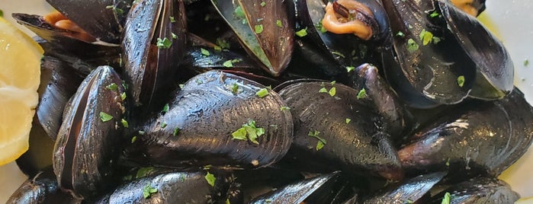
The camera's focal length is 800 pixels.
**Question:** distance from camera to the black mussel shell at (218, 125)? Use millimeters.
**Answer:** ~313 millimeters

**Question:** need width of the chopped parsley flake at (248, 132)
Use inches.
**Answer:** ~0.3 inches

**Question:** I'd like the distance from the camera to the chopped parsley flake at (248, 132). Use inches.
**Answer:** ~12.3 inches

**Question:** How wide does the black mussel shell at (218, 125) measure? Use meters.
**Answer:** ~0.037 meters

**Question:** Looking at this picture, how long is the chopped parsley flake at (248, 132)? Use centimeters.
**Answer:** ~1.3 centimeters

